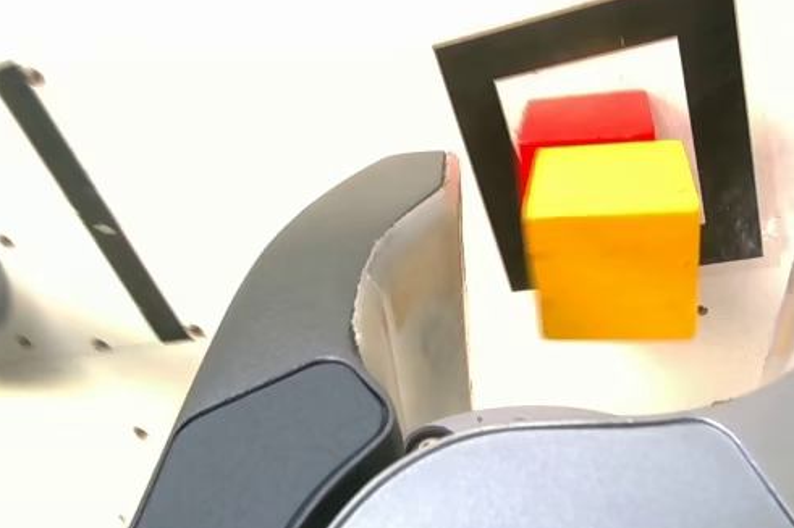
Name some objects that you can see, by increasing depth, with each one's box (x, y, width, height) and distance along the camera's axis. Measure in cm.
yellow cube: [522, 140, 178, 199], 15.1 cm
red cube: [517, 90, 138, 112], 19.7 cm

